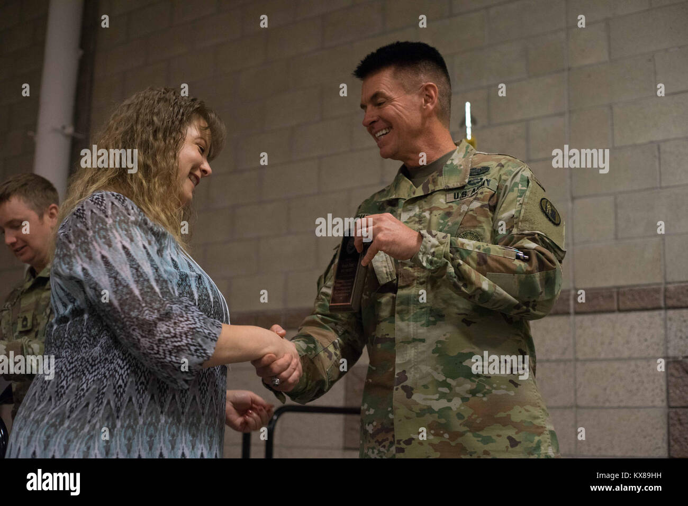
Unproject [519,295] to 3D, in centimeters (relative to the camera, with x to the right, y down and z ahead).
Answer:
(45, 11, 185)

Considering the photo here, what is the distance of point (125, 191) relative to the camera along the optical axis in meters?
1.66

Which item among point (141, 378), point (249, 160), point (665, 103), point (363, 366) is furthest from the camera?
point (249, 160)

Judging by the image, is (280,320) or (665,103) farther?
(280,320)

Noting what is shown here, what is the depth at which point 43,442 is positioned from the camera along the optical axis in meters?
1.42

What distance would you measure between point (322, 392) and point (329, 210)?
2.31 meters

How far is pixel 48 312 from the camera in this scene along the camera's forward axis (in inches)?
105

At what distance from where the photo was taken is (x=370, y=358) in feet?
7.01

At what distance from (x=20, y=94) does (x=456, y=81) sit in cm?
393

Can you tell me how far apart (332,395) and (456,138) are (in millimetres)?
1640

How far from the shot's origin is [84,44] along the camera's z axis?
5691 millimetres

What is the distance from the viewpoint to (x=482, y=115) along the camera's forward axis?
12.7 ft

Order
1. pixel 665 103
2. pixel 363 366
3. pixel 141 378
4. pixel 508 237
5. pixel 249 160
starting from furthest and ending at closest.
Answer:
pixel 249 160 → pixel 363 366 → pixel 665 103 → pixel 508 237 → pixel 141 378

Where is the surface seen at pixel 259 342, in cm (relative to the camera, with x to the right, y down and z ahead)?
(-19, 20, 159)

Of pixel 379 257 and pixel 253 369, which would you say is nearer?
pixel 379 257

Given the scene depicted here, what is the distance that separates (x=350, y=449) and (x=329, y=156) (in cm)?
175

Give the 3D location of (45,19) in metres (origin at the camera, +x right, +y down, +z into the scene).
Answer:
(-2.49, -1.95, 5.99)

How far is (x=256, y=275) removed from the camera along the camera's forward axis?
4625 mm

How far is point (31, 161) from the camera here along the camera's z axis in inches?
226

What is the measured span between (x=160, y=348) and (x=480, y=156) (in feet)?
3.94

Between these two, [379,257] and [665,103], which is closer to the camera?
[379,257]

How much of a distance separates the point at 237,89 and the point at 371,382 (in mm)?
3331

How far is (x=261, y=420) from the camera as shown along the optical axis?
6.79 feet
